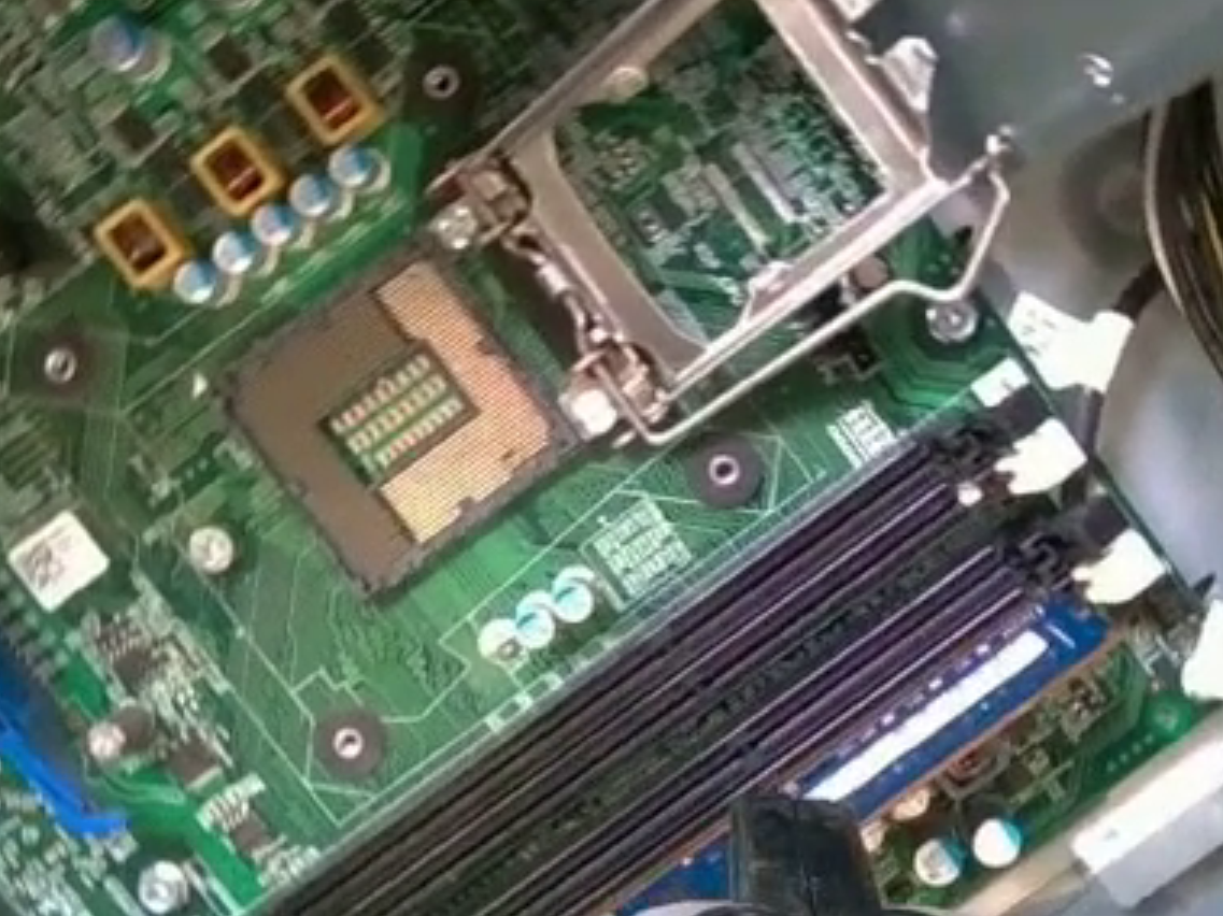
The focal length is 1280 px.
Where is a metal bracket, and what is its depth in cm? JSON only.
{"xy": [511, 191], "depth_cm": 19.5}
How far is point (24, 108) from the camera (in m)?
0.20
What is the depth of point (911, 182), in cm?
17.7
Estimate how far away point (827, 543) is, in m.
0.20
